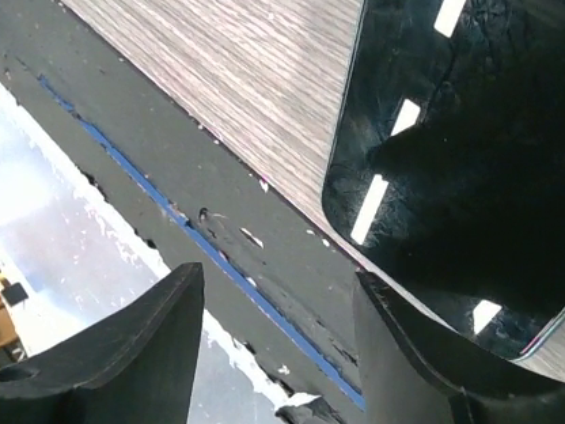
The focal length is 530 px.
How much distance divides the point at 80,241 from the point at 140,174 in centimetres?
15.0

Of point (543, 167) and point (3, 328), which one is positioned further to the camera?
point (3, 328)

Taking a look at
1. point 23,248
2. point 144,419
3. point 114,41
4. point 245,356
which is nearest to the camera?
point 144,419

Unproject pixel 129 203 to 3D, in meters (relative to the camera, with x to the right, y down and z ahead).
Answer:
(-0.080, -0.005, 0.280)

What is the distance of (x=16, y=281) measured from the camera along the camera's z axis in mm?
668

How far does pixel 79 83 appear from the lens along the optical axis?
0.265 m

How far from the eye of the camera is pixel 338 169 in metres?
0.145

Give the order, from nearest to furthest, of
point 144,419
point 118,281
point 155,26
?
point 144,419
point 155,26
point 118,281

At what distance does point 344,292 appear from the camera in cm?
18.3

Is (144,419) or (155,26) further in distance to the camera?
(155,26)

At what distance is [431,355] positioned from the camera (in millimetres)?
84

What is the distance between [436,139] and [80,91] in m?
0.208

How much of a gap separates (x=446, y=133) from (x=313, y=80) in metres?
0.048

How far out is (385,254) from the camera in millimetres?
148

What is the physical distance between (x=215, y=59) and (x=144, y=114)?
0.218 feet

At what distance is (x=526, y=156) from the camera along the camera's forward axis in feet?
0.334

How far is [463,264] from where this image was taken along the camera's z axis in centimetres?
12.7

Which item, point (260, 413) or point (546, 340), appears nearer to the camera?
point (546, 340)

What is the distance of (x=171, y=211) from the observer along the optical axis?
0.821ft

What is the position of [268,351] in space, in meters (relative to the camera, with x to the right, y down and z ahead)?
(-0.007, 0.063, 0.241)

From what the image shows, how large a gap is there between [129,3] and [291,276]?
119 mm

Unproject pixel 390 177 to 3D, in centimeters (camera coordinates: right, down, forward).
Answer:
(2.7, -0.9, 13.1)

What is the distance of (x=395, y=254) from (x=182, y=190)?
0.121m
